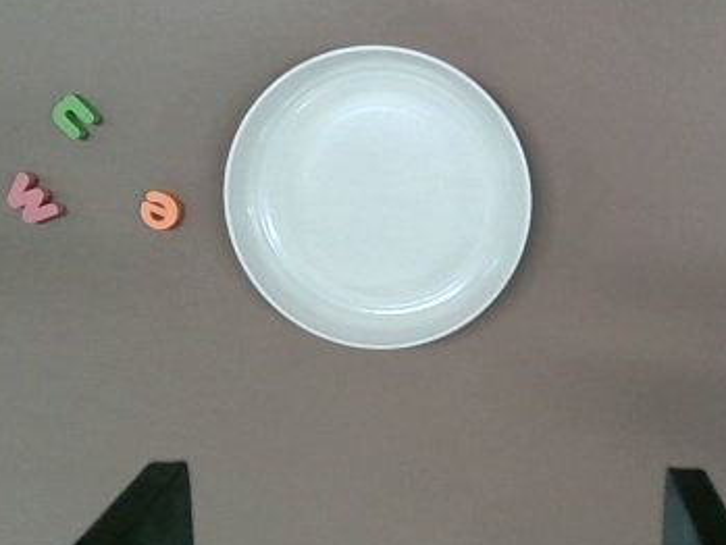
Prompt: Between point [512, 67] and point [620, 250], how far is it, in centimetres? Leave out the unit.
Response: 14.2

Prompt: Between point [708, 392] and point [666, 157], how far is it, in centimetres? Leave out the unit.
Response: 16.8

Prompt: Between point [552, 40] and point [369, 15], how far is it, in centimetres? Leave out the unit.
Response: 12.0

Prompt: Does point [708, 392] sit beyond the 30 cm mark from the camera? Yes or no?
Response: Yes

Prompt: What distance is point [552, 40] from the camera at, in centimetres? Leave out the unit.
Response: 49.7

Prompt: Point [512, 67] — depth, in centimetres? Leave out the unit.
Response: 50.6

